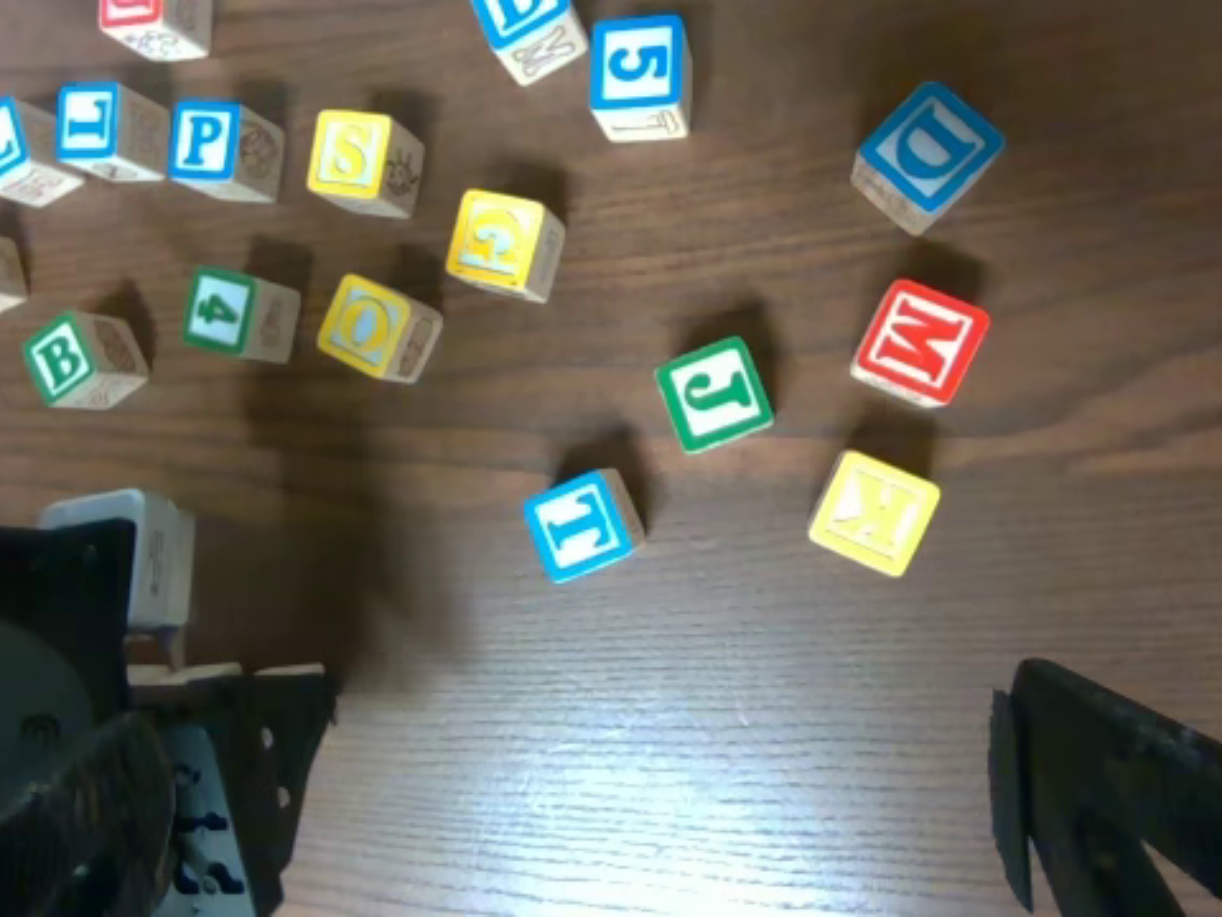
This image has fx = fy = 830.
Q1. What's the green-framed cube @ (709, 383)'s width?
A1. 3.0 centimeters

Q2. What is the depth value of the yellowish block @ (380, 327)?
A2. 29.5 centimeters

Q3. How wide does the hand have to open to take the yellow-faced block @ (879, 500)?
A3. 3.0 centimeters

Q4. How far are the yellow-faced block @ (879, 500) and the green-framed cube @ (709, 383) from each other?
A4. 6.3 centimeters

